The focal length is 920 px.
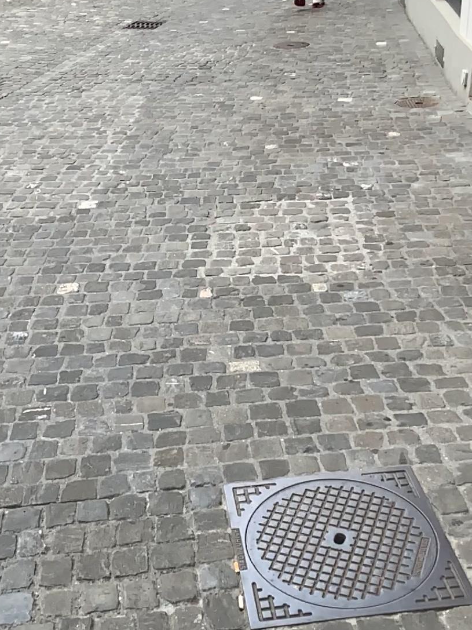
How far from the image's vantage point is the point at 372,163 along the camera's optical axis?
16.1 feet

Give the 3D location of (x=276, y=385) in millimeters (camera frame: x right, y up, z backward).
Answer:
(131, -227, -3023)

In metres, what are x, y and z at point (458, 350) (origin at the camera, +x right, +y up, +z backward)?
(0.75, -0.12, -3.15)

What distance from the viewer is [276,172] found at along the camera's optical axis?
4874 mm

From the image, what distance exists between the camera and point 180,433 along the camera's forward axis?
280 cm

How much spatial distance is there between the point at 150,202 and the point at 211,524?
8.10ft

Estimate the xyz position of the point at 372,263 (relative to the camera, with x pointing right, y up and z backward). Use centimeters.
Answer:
(56, 21, -383)

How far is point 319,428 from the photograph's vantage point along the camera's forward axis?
2793 millimetres

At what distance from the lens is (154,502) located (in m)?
2.50

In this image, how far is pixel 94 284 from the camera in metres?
3.78

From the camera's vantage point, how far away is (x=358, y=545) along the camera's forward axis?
7.58 ft

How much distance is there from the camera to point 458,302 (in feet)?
11.4

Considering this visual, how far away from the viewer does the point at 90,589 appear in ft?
7.24

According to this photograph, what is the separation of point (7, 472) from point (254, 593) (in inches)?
34.1
